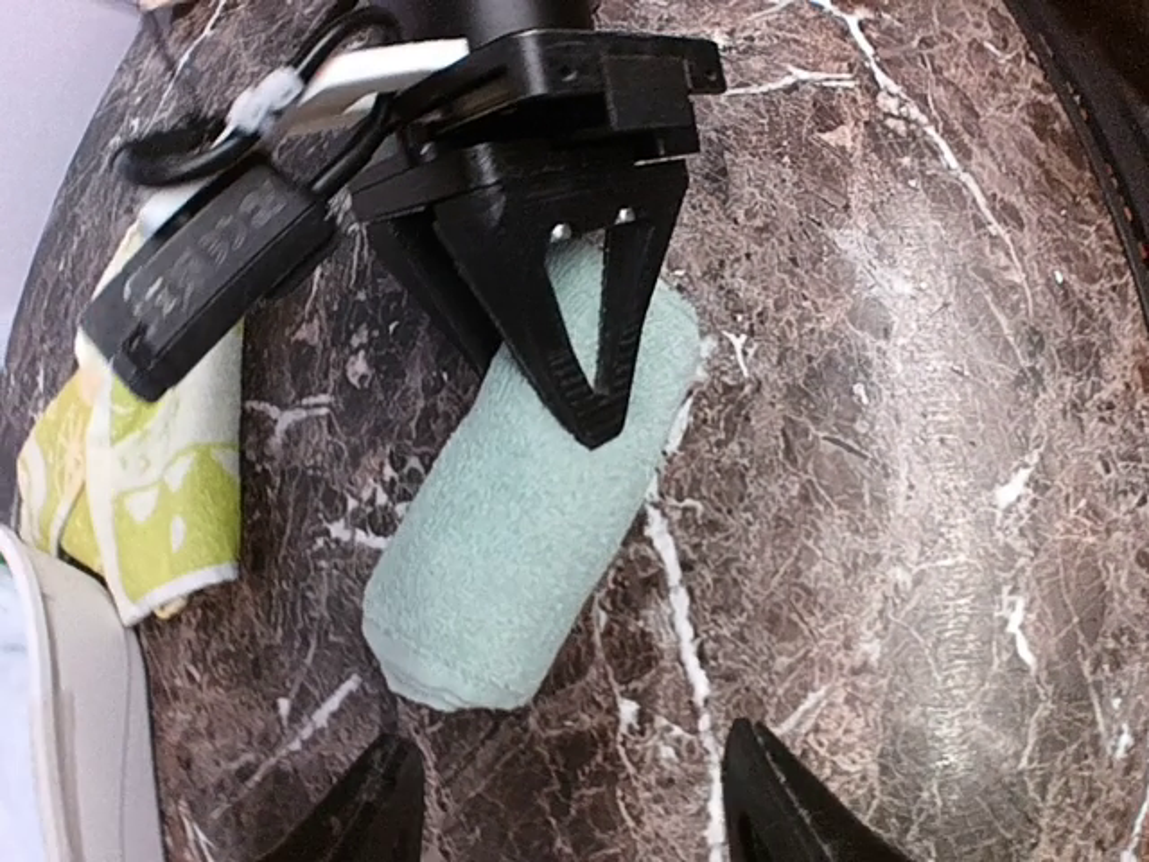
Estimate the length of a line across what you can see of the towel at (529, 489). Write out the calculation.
Physical span ~ 5.6 cm
Endpoints: (448, 443), (621, 542)
Span in the image = sqrt((621 - 448)**2 + (542 - 443)**2) = 199 px
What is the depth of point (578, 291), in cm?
16.1
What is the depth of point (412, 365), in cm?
23.9
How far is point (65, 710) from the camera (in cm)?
17.0
